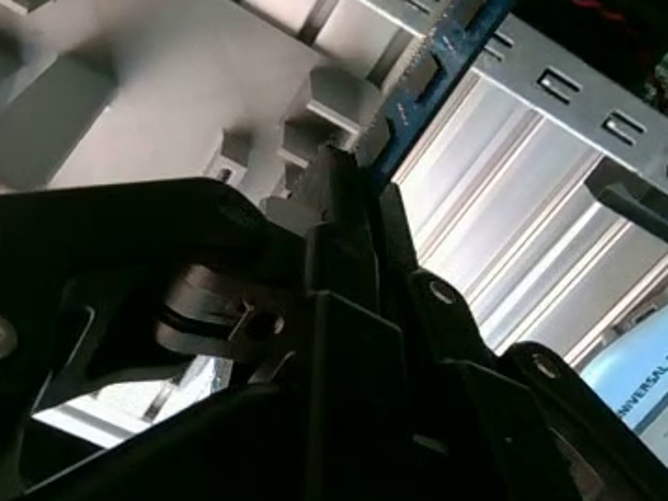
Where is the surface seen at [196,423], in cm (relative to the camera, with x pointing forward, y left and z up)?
(8.0, 1.5, -1.9)

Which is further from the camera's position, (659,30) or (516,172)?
(516,172)

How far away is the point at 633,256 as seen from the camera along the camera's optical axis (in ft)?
1.38

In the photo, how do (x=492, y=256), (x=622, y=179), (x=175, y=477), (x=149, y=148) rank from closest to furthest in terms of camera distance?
1. (x=175, y=477)
2. (x=622, y=179)
3. (x=149, y=148)
4. (x=492, y=256)

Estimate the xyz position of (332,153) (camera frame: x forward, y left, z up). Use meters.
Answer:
(0.160, 0.001, 0.021)

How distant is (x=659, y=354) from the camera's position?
0.41 meters

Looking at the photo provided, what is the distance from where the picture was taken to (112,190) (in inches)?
4.09

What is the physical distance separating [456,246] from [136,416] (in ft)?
0.76

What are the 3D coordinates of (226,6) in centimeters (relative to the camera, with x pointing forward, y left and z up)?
(33.8, 5.0, 11.2)

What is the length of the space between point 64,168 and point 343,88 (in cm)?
15.1

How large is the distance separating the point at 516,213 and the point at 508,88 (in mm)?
221

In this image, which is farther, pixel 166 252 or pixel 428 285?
pixel 428 285

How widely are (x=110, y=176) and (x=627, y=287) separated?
295 millimetres

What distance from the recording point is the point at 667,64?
0.35 m

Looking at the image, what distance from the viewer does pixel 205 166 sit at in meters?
0.38

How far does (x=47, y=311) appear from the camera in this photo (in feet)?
0.26

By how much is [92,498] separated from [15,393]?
0.01 meters

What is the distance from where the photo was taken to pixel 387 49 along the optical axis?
0.35m

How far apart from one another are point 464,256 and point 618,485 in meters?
0.31

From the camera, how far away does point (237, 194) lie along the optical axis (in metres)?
0.12

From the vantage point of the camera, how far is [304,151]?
13.34 inches

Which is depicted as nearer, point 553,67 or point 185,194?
point 185,194

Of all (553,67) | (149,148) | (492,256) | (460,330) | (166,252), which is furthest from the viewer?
(492,256)
